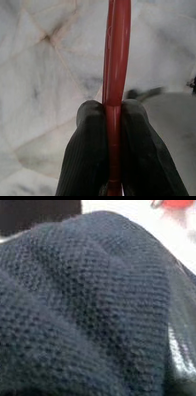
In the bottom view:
Question: How far off is the spot at pixel (x=30, y=233) from whoever took this picture? In inches, please. Return JSON.
Answer: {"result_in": 3}

Question: The spot at pixel (x=68, y=248) is less than 1 inch from camera, true? Return JSON.
Answer: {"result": false}

Question: Depth of the spot at pixel (x=192, y=313) from the viewer? In inches, please. Return JSON.
Answer: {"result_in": 3}

Question: does the spot at pixel (x=107, y=279) exceed 5 inches in distance from the camera
Return JSON.
Answer: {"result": false}

Question: How far is the spot at pixel (x=192, y=313) away from the spot at pixel (x=56, y=246)? In inches, please. Return JSON.
Answer: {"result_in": 1}

